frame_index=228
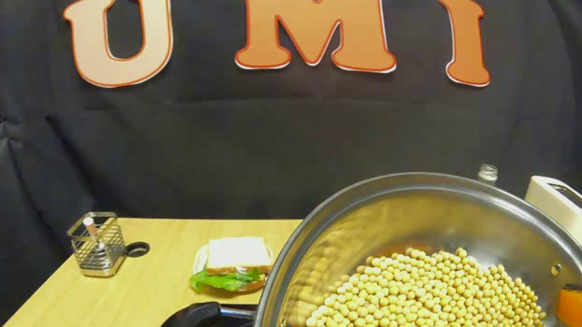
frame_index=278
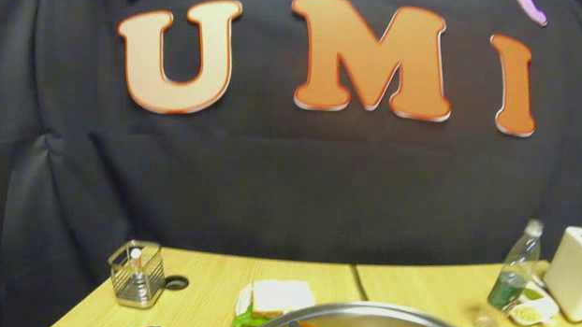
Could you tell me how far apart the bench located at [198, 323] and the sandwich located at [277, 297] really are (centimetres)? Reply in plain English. Measured in 3D, the distance from the bench located at [198, 323] to the sandwich located at [277, 297] is 13.9 centimetres.
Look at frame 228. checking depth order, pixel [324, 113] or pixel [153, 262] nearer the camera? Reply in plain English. Comparing pixel [324, 113] with pixel [153, 262], the nearer to the camera is pixel [153, 262].
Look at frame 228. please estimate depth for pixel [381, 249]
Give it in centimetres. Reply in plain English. The photo places pixel [381, 249] at a depth of 21.8 centimetres.
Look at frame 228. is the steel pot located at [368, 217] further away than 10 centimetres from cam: yes
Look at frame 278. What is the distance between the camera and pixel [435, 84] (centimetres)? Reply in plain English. The range from the camera to pixel [435, 84] is 60.3 centimetres.
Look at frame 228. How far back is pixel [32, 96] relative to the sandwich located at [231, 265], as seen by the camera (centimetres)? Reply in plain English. Subtracting the depth of the sandwich located at [231, 265] from that of pixel [32, 96] gives 12.3 centimetres.
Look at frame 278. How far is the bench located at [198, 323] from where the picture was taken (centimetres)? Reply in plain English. From the lens, the bench located at [198, 323] is about 41.3 centimetres away.
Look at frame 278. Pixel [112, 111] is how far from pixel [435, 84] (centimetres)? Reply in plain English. In the real scene, pixel [435, 84] and pixel [112, 111] are separated by 76.3 centimetres, point to point.
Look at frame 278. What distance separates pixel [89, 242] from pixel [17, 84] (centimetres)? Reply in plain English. The estimated distance from pixel [17, 84] to pixel [89, 242] is 54.8 centimetres.
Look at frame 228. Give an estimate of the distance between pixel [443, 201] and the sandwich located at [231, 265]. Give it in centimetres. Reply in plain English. As the crow flies, pixel [443, 201] to the sandwich located at [231, 265] is 34.5 centimetres.
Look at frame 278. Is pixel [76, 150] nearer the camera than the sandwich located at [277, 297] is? no
